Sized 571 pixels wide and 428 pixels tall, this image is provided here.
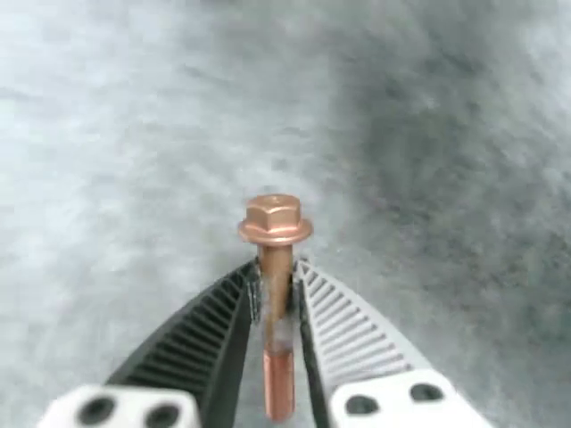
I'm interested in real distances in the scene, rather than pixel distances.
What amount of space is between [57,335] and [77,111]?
0.118 meters

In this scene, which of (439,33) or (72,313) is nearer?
(439,33)

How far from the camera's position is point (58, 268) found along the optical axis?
0.213 metres

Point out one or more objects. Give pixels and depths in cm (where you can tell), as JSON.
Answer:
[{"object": "grey table", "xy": [107, 134], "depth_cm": 20.5}, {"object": "copper bolt", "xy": [275, 223]}]

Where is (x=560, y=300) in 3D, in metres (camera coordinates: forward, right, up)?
(0.142, 0.097, -0.031)

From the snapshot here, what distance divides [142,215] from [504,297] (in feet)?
0.529

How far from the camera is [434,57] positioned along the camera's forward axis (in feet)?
0.515

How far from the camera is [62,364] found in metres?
0.210

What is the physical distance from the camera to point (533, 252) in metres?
0.145

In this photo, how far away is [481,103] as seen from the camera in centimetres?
15.2

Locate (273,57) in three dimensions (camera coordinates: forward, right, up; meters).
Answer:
(0.177, -0.005, 0.069)

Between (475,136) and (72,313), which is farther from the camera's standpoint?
(72,313)

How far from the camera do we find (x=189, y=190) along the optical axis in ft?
0.623

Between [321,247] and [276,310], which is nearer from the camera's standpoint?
[276,310]

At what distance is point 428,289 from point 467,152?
5.4 centimetres

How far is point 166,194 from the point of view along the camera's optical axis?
0.194m

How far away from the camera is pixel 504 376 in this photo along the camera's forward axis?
0.145 m

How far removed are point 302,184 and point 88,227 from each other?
116mm
